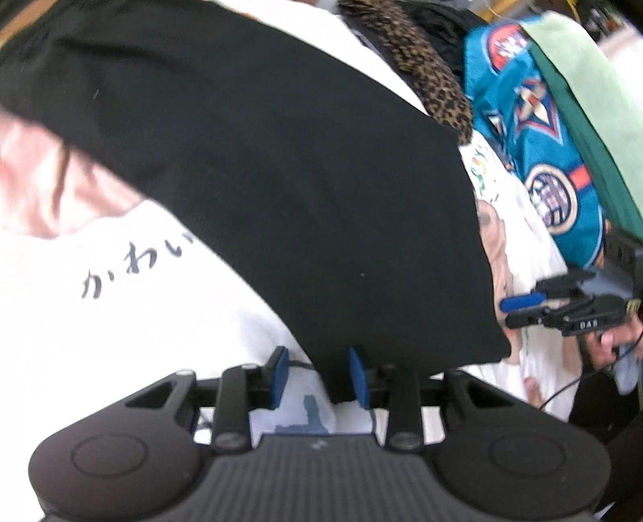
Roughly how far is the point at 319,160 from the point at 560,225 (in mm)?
731

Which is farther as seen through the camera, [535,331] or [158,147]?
[535,331]

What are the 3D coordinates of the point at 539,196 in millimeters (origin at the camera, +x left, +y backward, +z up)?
(-557, -584, 220)

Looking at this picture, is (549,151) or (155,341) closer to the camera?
(155,341)

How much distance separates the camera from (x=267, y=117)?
0.678 feet

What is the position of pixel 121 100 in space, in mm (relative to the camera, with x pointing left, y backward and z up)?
(127, -131, 116)

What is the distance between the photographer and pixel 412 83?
392 mm

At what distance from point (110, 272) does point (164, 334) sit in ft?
0.15

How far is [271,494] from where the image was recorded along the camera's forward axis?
4.6 cm

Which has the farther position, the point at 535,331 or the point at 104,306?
the point at 535,331

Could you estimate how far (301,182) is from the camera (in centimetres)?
19.7

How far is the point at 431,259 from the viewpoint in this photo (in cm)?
25.7

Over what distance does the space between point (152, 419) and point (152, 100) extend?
0.625ft

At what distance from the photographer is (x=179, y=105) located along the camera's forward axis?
164 millimetres

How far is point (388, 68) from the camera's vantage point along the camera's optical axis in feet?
1.27

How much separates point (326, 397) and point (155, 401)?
0.11 meters

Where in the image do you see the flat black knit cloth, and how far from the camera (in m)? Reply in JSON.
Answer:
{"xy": [281, 160], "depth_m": 0.195}

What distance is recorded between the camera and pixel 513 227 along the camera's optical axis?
0.44m
